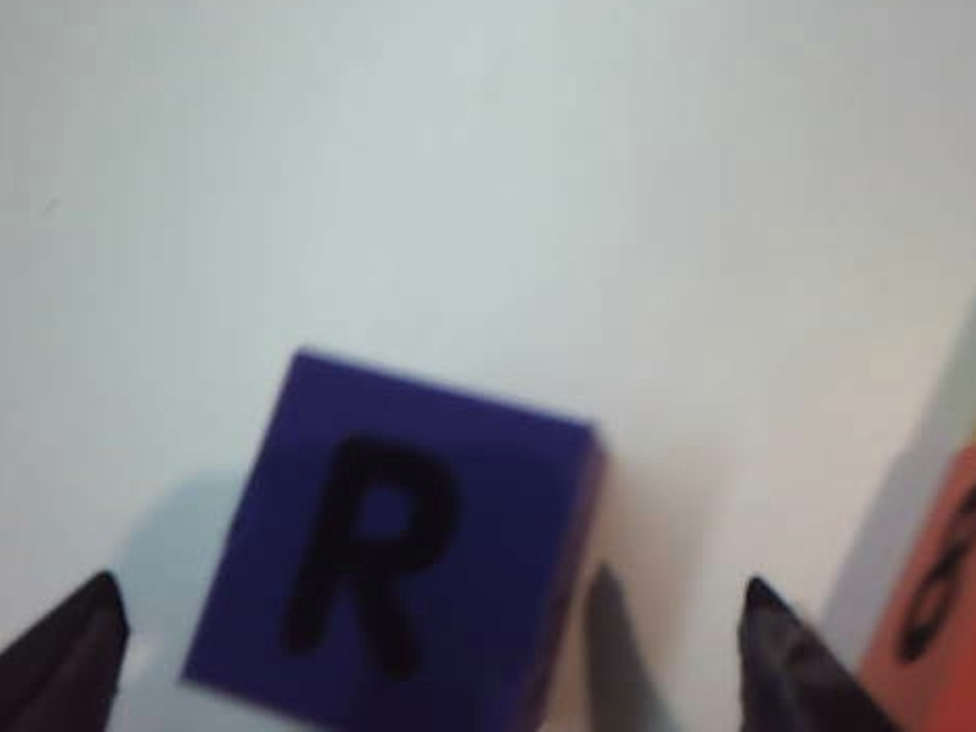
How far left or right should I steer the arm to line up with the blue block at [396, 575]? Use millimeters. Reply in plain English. Something like 9 millimeters to the left.
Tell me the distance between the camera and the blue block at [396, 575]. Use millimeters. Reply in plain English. It's about 140 millimeters away.
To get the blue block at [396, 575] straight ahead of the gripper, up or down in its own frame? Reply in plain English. Move down.
